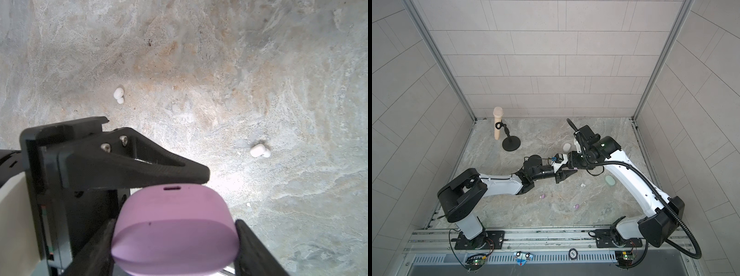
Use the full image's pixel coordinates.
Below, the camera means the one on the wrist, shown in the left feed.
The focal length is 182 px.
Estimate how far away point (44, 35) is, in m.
0.396
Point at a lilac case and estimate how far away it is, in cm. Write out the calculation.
Position in the image: (174, 221)
Endpoints: (114, 229), (237, 229)
Apparent span = 237 - 114 = 123 px
Physical span ≈ 5.4 cm
Distance = focal length * physical span / apparent span = 182 * 5.4 / 123 = 8.0 cm
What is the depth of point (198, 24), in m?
0.282
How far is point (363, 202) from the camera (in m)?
0.240
